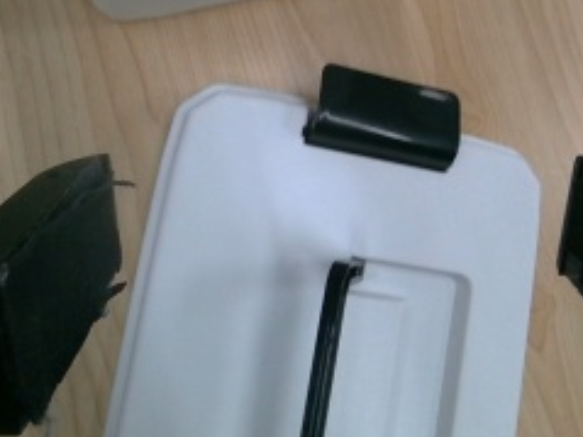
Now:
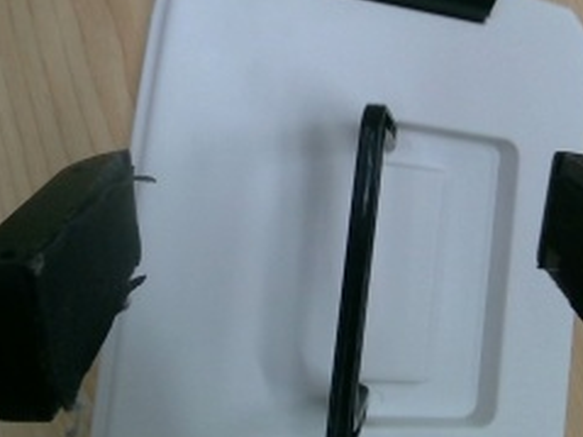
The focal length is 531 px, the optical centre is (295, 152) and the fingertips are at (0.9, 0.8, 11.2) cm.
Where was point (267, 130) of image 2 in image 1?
[250, 264]
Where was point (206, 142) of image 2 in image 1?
[198, 275]
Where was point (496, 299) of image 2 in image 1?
[447, 410]
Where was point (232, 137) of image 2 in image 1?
[221, 271]
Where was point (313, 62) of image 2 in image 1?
[294, 206]
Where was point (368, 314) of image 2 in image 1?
[329, 420]
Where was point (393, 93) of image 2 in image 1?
[362, 233]
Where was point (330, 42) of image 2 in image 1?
[310, 189]
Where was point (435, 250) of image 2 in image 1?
[393, 368]
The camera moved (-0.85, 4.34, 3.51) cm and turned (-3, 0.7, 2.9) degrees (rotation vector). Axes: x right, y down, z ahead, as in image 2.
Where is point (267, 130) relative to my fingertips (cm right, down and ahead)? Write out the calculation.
Same point in image 1: (250, 264)
Lens distortion: small
Corrected for the turn = (250, 264) rotated by (3, -0.7, -2.9) degrees = (249, 238)
Shift in y = 238 - 130 = 108 px
Pixels from centre = 238 - 152 = 86 px
Depth = (focal length * move down - pixels from centre * move ahead) / shift = (531 * 4.34 - 86 * 3.51) / 108 = (2304.54 - 301.86) / 108 = 2002.68 / 108 = 18.5 cm
Right of the camera = (x - centre x) * depth / focal length = (267 - 295) * 18.5 / 531 = -1.0 cm
Down from the camera = (y - centre y) * depth / focal length = (130 - 152) * 18.5 / 531 = -0.8 cm
Offset = (right, down, depth) - fingertips = (-1.0, -0.8, 18.5) - (0.9, 0.8, 11.2) = (-1.9, -1.6, 7.3) cm
Between the fingers? no
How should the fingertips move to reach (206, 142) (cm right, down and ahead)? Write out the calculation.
Same point in image 1: (198, 275)
Lens distortion: small
Corrected for the turn = (198, 275) rotated by (3, -0.7, -2.9) degrees = (198, 251)
Shift in y = 251 - 142 = 109 px
Pixels from centre = 251 - 152 = 99 px
Depth = (focal length * move down - pixels from centre * move ahead) / shift = (531 * 4.34 - 99 * 3.51) / 109 = (2304.54 - 347.49) / 109 = 1957.05 / 109 = 18.0 cm
Right of the camera = (x - centre x) * depth / focal length = (206 - 295) * 18.0 / 531 = -3.0 cm
Down from the camera = (y - centre y) * depth / focal length = (142 - 152) * 18.0 / 531 = -0.3 cm
Offset = (right, down, depth) - fingertips = (-3.0, -0.3, 18.0) - (0.9, 0.8, 11.2) = (-3.9, -1.1, 6.8) cm
Between the fingers? no
